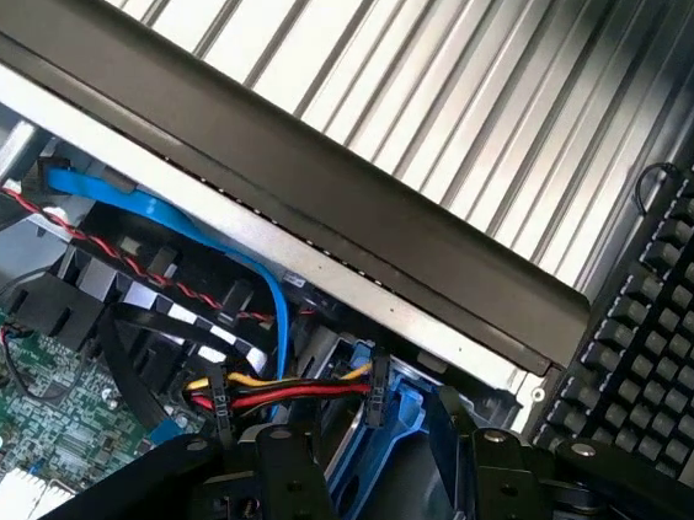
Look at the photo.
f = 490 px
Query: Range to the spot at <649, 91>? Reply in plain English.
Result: Looks like 379 mm.
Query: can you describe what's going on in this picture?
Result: a black gripper is reaching in over an open computer case, with a green circuit board, a flat blue cable and red, yellow and black wires showing inside. the case sits by a shiny ridged metal surface, and there's a black keyboard off to the right.
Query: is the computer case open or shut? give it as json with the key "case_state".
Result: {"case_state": "open"}
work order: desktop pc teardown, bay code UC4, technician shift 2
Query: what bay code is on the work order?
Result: bay code UC4
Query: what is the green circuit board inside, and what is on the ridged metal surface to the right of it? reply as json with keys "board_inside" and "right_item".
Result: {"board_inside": "open computer case", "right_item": "black keyboard"}
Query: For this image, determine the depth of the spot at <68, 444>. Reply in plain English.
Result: 279 mm.
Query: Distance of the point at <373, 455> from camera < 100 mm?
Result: no
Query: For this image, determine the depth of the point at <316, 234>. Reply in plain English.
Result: The point at <316, 234> sits about 160 mm away.
